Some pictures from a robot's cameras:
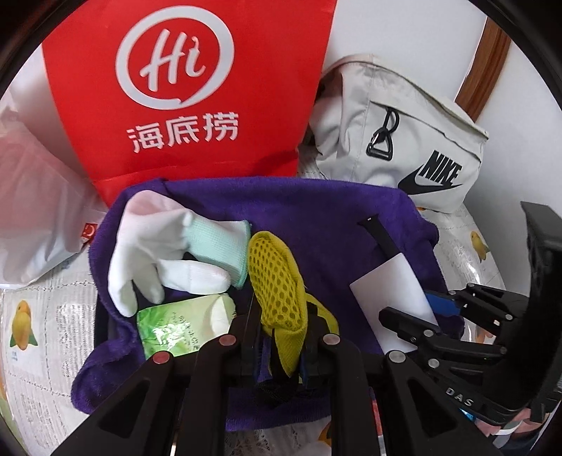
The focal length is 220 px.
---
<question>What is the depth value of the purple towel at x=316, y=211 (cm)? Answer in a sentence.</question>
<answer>The depth at the purple towel at x=316, y=211 is 23.3 cm.</answer>
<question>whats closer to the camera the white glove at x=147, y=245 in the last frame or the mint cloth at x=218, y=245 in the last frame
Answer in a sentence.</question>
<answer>Depth-wise, of the white glove at x=147, y=245 in the last frame and the mint cloth at x=218, y=245 in the last frame, the nearer is the white glove.</answer>
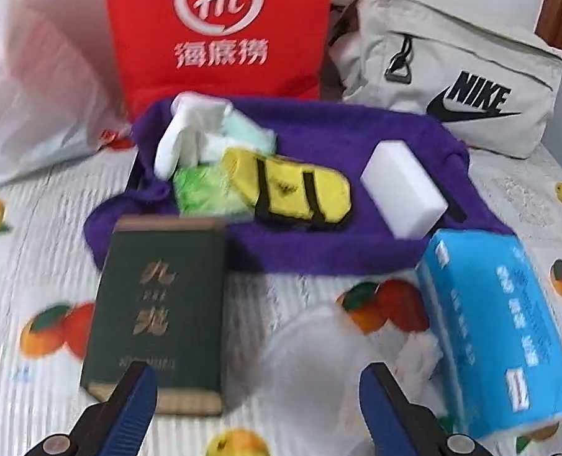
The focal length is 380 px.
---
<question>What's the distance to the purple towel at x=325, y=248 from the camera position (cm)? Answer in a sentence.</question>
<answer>The purple towel at x=325, y=248 appears at a camera distance of 28.4 cm.</answer>
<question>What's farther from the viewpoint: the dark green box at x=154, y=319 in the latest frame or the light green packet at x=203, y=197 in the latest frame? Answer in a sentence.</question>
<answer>Of the dark green box at x=154, y=319 in the latest frame and the light green packet at x=203, y=197 in the latest frame, the one sitting further away is the light green packet.</answer>
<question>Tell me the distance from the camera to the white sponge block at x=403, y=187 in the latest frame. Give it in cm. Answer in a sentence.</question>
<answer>The distance from the camera to the white sponge block at x=403, y=187 in the latest frame is 31.4 cm.</answer>
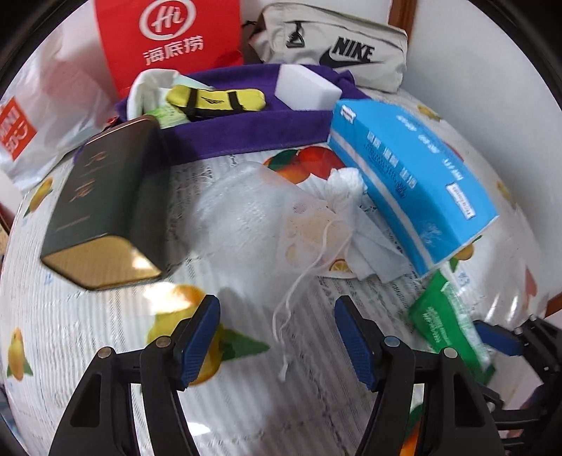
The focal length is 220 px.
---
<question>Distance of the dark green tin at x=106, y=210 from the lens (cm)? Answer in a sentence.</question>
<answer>The depth of the dark green tin at x=106, y=210 is 8.2 cm.</answer>
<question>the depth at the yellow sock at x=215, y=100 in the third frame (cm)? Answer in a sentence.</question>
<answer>The distance from the camera to the yellow sock at x=215, y=100 in the third frame is 19.4 cm.</answer>
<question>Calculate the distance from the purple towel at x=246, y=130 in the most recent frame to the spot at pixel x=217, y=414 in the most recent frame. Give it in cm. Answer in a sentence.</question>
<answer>The real-world distance between the purple towel at x=246, y=130 in the most recent frame and the spot at pixel x=217, y=414 in the most recent frame is approximately 21.6 cm.</answer>
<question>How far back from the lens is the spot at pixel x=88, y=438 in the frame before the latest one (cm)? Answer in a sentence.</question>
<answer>Looking through the camera, the spot at pixel x=88, y=438 in the frame before the latest one is about 6.9 cm away.</answer>
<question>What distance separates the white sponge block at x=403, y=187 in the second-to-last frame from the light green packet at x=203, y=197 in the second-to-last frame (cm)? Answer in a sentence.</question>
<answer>As the crow flies, the white sponge block at x=403, y=187 in the second-to-last frame to the light green packet at x=203, y=197 in the second-to-last frame is 16.9 cm.</answer>
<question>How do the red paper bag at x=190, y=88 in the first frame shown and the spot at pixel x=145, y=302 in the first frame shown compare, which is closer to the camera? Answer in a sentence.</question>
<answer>The nearer to the camera, of the red paper bag at x=190, y=88 in the first frame shown and the spot at pixel x=145, y=302 in the first frame shown, is the red paper bag at x=190, y=88 in the first frame shown.</answer>
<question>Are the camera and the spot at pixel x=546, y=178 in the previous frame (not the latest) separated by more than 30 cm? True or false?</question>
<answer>true</answer>
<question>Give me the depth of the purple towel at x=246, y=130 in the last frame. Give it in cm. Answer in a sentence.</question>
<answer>From where the picture was taken, the purple towel at x=246, y=130 in the last frame is about 17.3 cm away.</answer>
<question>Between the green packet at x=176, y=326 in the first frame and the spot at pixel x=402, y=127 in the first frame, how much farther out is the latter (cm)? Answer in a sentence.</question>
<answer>Along the optical axis, the spot at pixel x=402, y=127 in the first frame lies beyond the green packet at x=176, y=326 in the first frame by 6.2 cm.</answer>
